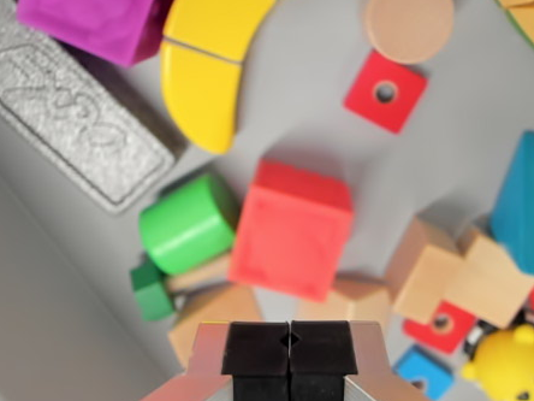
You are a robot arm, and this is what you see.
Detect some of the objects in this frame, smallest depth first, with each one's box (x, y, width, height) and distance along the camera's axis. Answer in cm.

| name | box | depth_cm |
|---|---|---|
| red cube | [230, 160, 124, 141] | 31.1 |
| yellow curved block | [161, 41, 81, 113] | 31.2 |
| green cylinder | [140, 173, 99, 102] | 32.2 |
| red square with hole | [344, 52, 83, 82] | 34.0 |
| red square with hole | [403, 301, 73, 53] | 37.8 |
| blue square with hole | [393, 346, 62, 55] | 38.7 |

